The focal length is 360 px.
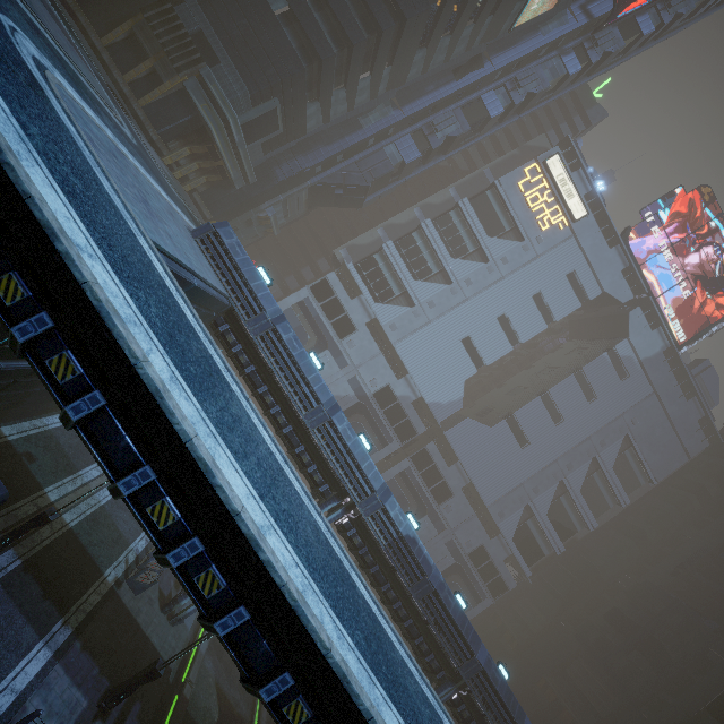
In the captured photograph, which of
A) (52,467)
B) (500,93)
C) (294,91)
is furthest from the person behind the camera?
(500,93)

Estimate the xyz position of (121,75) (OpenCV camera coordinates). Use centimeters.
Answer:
(-1743, -2079, 2625)

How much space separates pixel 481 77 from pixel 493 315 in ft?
89.1

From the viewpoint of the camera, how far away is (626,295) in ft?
171

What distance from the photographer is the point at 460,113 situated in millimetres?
42812

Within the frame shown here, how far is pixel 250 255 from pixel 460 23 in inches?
1548

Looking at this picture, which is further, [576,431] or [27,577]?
[576,431]

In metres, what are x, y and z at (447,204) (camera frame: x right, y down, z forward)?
(12.05, -22.27, 51.09)

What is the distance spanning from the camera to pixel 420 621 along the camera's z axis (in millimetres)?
21734

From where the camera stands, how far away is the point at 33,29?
1082 cm

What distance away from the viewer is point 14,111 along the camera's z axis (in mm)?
5773

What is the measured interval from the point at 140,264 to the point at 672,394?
68.4 m

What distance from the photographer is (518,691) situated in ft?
150

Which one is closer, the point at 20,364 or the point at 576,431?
the point at 20,364

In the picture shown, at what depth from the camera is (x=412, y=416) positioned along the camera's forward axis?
4769 centimetres

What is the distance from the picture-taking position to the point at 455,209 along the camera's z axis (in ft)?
160

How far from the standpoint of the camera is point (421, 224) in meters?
47.5

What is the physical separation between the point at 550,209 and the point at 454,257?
15136 mm

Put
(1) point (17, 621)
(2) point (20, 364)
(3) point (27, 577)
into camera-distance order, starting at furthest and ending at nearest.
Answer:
(3) point (27, 577)
(1) point (17, 621)
(2) point (20, 364)

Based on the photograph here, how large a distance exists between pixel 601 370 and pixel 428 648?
4515cm

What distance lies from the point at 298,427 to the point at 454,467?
34.1m

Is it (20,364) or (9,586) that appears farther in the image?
(9,586)

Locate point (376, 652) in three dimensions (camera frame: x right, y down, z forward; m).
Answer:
(0.30, 6.06, 7.56)
